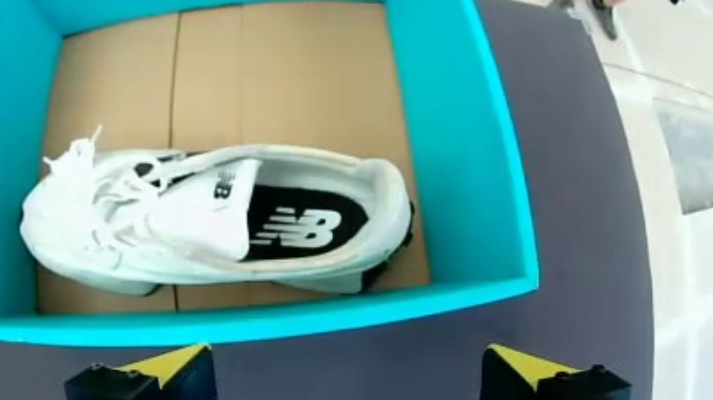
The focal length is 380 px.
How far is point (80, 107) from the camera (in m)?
0.279
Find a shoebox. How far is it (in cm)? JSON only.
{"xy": [176, 25], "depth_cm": 30.6}
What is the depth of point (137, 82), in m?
0.291
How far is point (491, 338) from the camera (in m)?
0.309
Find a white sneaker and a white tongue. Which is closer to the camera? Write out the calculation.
White sneaker: pixel (303, 217), depth: about 25.5 cm
White tongue: pixel (201, 212), depth: about 18.6 cm
Depths: 18.6 < 25.5
Closer: white tongue
